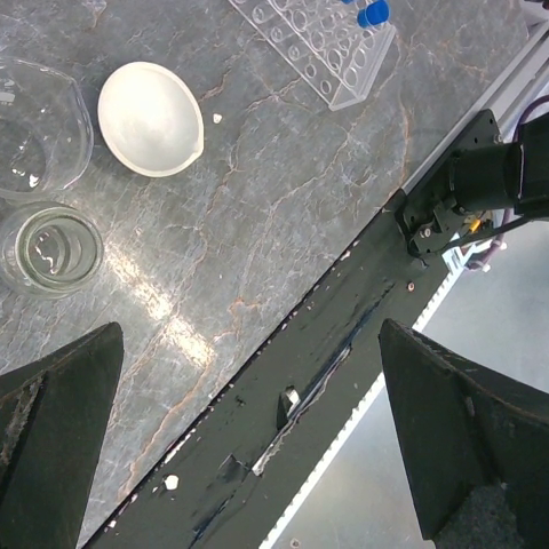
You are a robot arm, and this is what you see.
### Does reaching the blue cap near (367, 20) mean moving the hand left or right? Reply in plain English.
Relative to my fingers, the blue cap near (367, 20) is on my right.

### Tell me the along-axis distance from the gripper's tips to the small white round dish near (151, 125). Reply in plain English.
The small white round dish near (151, 125) lies ahead of the gripper tips, along the gripper axis, by 0.16 metres.

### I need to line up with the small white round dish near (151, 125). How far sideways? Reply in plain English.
To line the gripper up with the small white round dish near (151, 125), it needs to move 0.06 metres left.

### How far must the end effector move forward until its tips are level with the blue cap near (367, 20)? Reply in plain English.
The fingertips would draw level with the blue cap near (367, 20) after a forward move of 0.22 metres.

